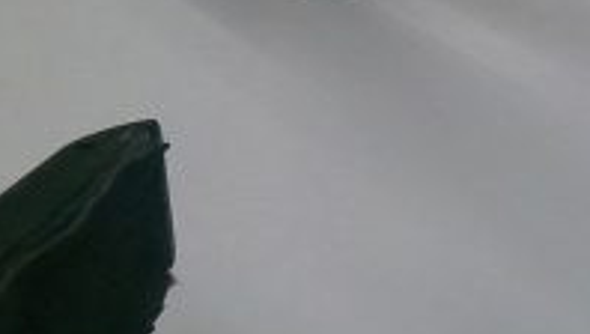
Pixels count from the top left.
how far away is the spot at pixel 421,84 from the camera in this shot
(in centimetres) 26.0 cm
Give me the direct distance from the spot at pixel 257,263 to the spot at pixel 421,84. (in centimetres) 11.4 cm
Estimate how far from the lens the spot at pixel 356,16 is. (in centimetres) 29.8 cm
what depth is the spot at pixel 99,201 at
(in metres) 0.076 m
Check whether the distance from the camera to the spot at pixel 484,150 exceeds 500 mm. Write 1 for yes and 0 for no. 0
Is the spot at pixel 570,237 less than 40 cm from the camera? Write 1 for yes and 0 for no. 1
